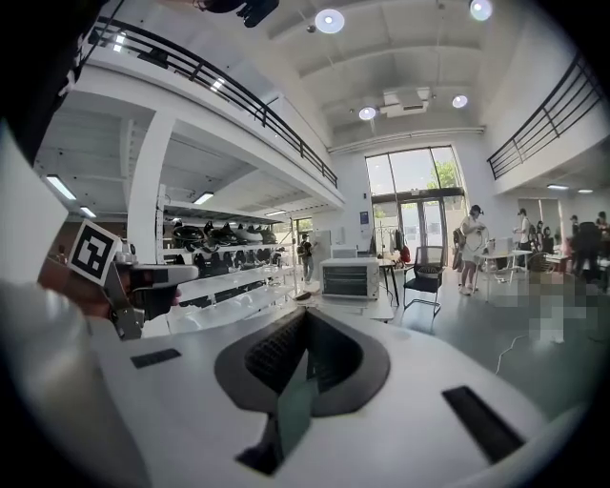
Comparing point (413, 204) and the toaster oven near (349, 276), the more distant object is point (413, 204).
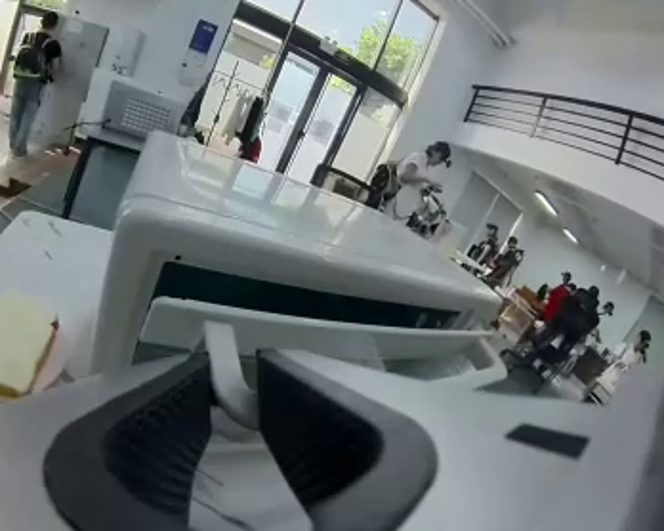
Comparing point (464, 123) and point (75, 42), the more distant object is point (464, 123).
